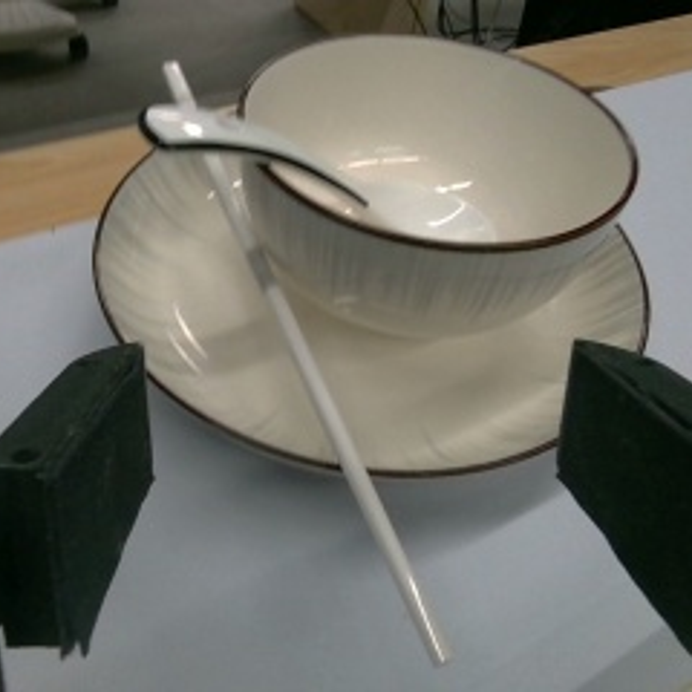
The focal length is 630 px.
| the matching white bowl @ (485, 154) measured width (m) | 0.10 |
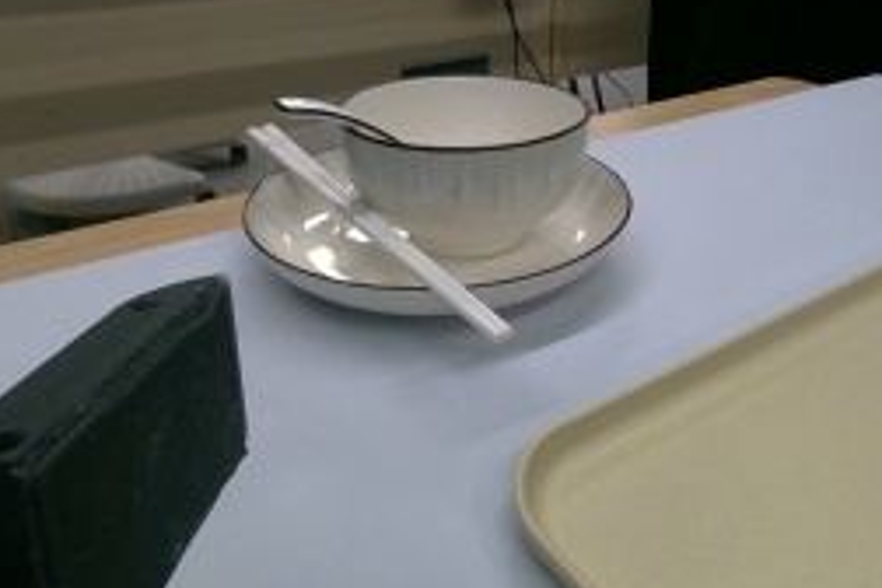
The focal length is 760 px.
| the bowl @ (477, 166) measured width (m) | 0.10 |
